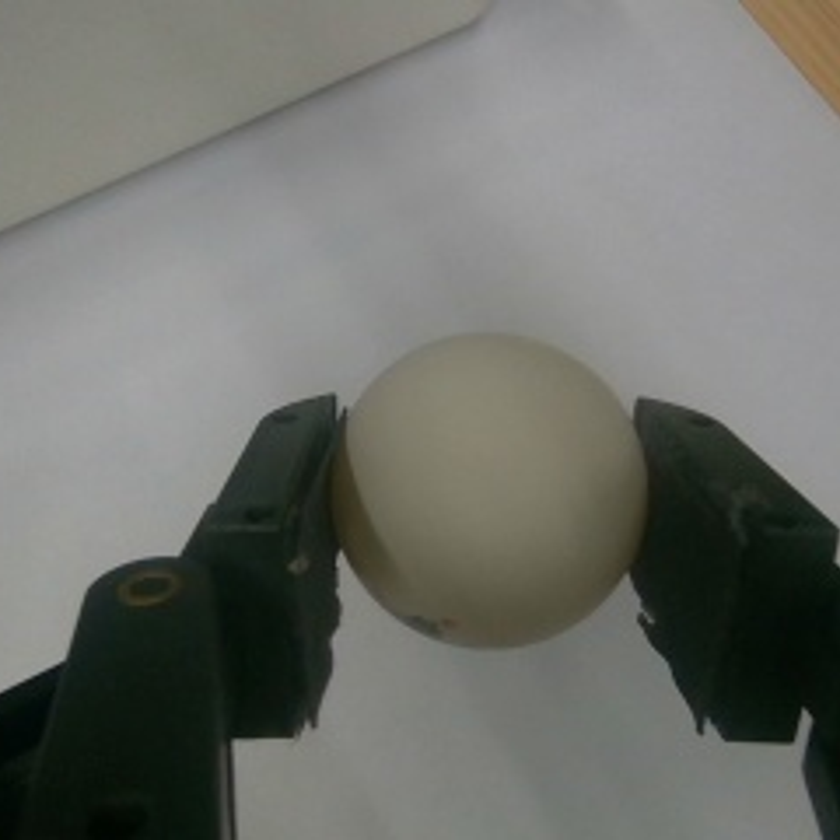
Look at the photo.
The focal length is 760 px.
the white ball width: 1.5 inches
